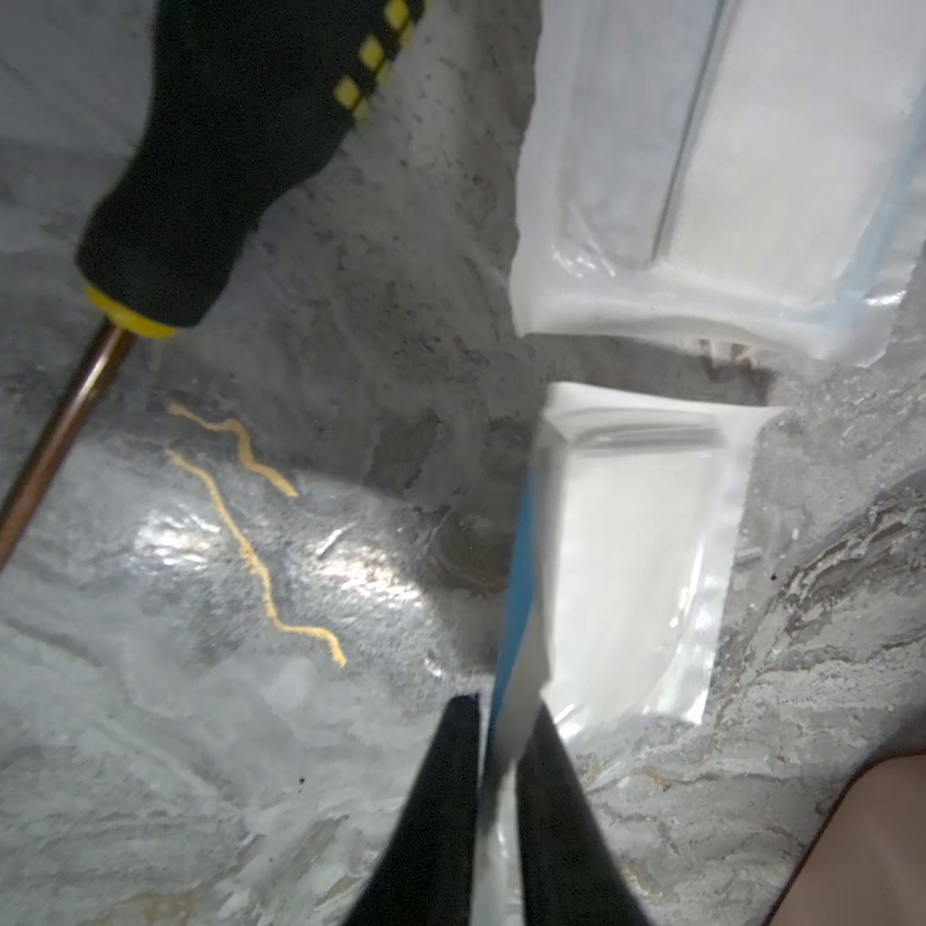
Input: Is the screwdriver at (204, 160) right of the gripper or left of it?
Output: I'd say left.
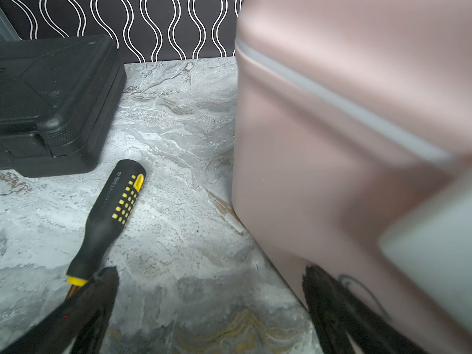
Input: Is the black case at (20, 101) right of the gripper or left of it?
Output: I'd say left.
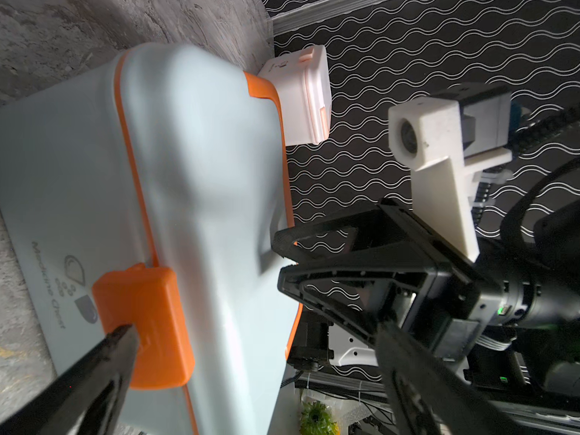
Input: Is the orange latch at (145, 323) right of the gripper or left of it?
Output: I'd say left.
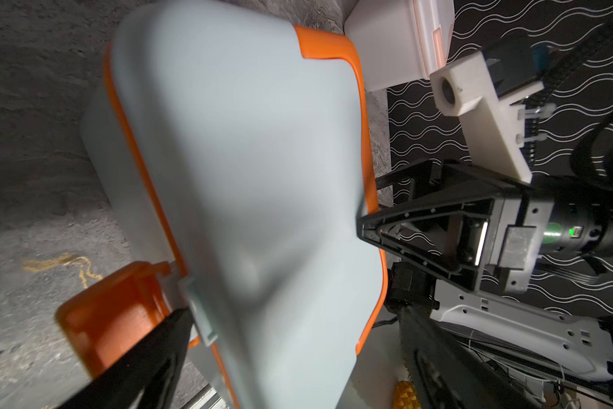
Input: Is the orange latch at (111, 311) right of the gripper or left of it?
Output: I'd say left.
